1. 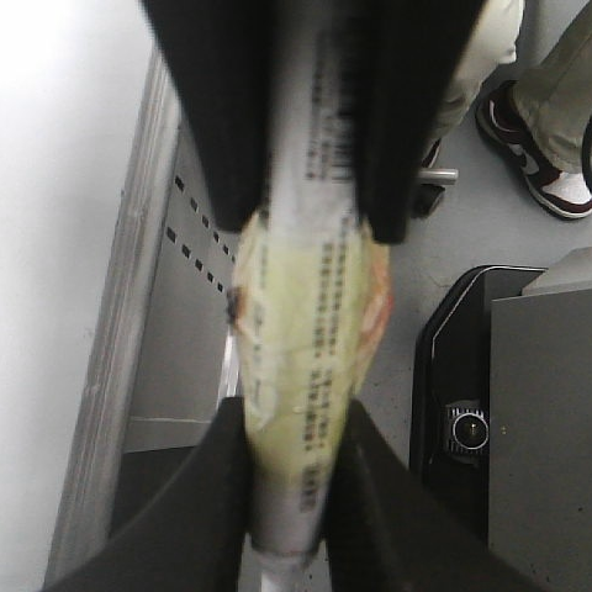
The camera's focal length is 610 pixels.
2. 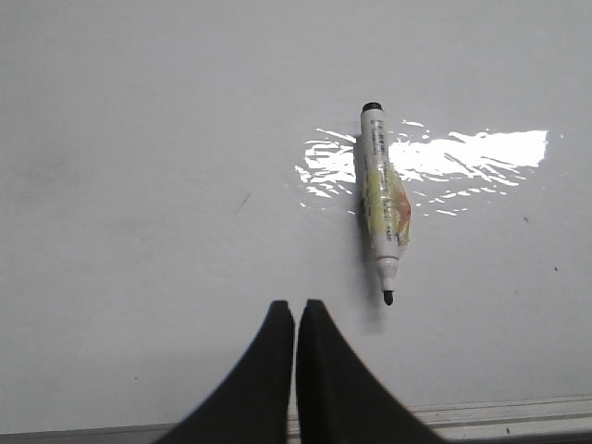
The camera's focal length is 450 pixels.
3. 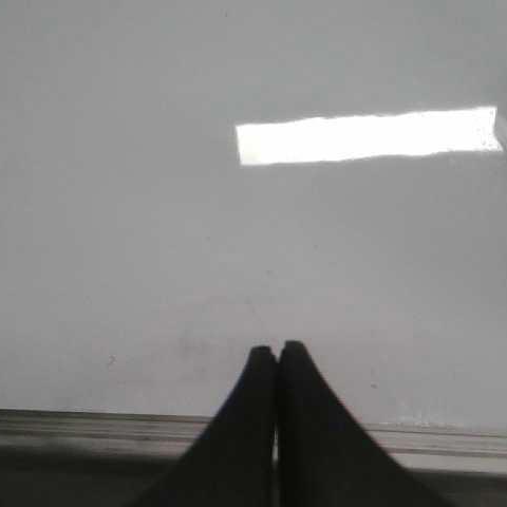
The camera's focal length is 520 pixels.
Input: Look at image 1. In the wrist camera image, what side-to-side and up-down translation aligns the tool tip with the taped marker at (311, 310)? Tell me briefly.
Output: 0 cm to the right and 4 cm up.
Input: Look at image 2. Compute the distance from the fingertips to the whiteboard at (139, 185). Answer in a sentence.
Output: The gap is 21 cm.
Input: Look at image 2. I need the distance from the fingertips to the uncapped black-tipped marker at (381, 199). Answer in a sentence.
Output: It measures 16 cm.
